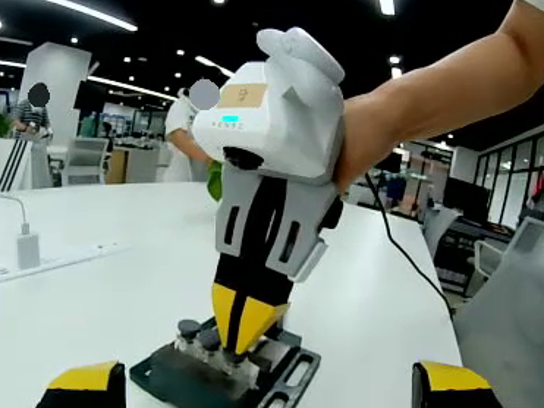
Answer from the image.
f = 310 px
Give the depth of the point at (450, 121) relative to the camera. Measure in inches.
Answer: 8.5 in
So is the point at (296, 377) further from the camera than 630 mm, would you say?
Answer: nope
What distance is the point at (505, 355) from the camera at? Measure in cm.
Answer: 27.1 cm
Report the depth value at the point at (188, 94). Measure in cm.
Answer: 171.1 cm
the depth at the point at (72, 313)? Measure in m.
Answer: 0.286 m
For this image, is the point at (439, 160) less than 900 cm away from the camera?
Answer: yep
